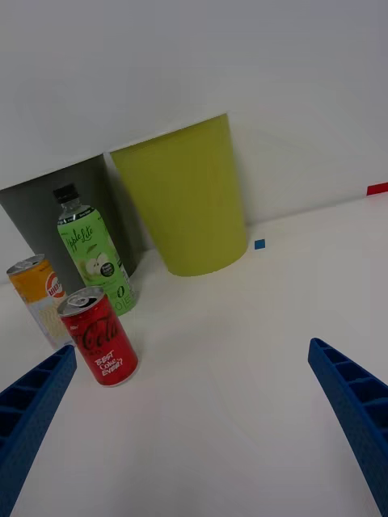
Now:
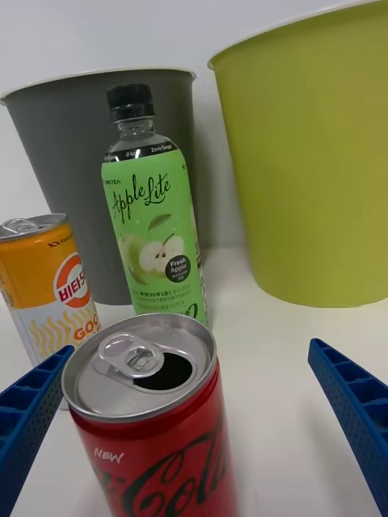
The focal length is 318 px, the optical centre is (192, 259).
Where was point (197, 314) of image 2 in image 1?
[124, 291]
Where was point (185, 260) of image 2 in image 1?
[110, 264]
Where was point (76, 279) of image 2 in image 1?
[55, 284]
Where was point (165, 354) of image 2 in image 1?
[89, 298]
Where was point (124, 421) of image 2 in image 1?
[76, 314]
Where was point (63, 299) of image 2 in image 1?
[51, 294]
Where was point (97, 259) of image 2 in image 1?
[66, 273]
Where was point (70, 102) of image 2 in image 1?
[33, 192]
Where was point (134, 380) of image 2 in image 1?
[79, 307]
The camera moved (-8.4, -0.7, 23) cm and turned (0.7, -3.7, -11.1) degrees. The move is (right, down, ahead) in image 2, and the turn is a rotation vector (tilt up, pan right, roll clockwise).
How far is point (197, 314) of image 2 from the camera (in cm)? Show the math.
Same point in image 1: (124, 291)
Lens distortion: small
With the camera's turn undone = (124, 291) rotated by (-0.7, 3.7, 11.1) degrees = (140, 283)
Disparity in x = 140 − 197 = -57 px
Pixels from centre = 140 − 192 = -52 px
Depth = (focal length × move right − pixels from centre × move ahead) ÷ disparity = (318 × (-8.4) − (-52) × 23) ÷ (-57) = (-2671.2 − (-1196)) ÷ (-57) = -1475.2 ÷ (-57) = 25.9 cm
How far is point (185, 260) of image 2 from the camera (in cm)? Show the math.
Same point in image 1: (110, 264)
Lens distortion: small
With the camera's turn undone = (110, 264) rotated by (-0.7, 3.7, 11.1) degrees = (132, 254)
Disparity in x = 132 − 185 = -53 px
Pixels from centre = 132 − 192 = -60 px
Depth = (focal length × move right − pixels from centre × move ahead) ÷ disparity = (318 × (-8.4) − (-60) × 23) ÷ (-53) = (-2671.2 − (-1380)) ÷ (-53) = -1291.2 ÷ (-53) = 24.4 cm
